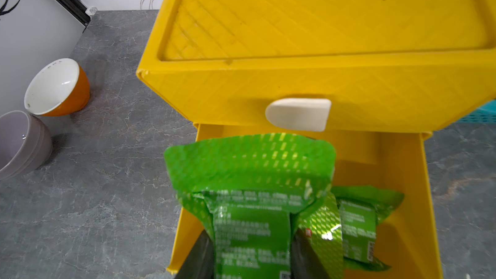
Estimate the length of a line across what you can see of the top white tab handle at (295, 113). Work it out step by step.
Real size ≈ 3.7 cm
Edges: (265, 113), (328, 115)
Apparent size = √((328 − 265)² + (115 − 113)²) = 63 px
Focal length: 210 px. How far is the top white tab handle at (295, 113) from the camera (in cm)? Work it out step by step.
Distance = focal length × real size / apparent size = 210 × 3.7 / 63 = 12.3 cm
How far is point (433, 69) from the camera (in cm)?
9.0
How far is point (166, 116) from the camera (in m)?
0.382
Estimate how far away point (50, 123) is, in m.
0.437
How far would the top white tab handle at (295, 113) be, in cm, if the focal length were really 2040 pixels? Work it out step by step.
Distance = focal length × real size / apparent size = 2040 × 3.7 / 63 = 119.8 cm
